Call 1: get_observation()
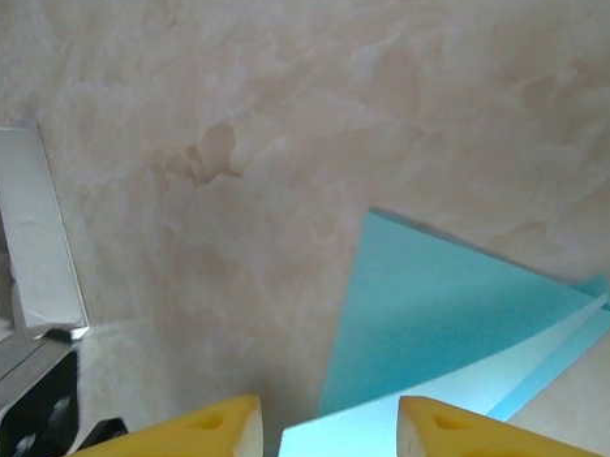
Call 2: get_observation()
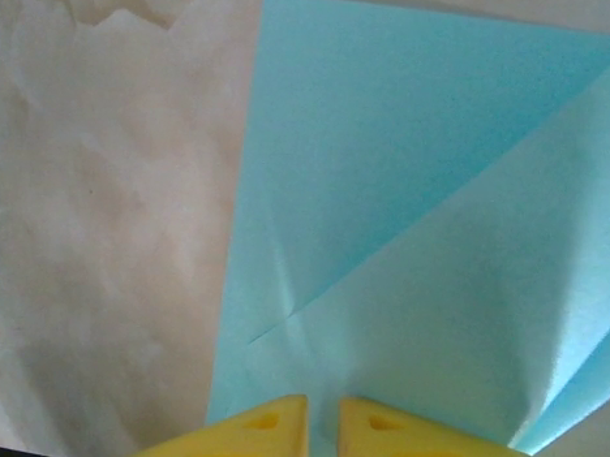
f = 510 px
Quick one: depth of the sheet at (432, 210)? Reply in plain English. I'd estimate 75 millimetres.
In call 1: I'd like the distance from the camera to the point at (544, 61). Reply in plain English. 138 millimetres or so.
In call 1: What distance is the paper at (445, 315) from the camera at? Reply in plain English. The camera is 164 millimetres from the paper at (445, 315).
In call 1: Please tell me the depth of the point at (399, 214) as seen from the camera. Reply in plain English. It's about 174 millimetres away.
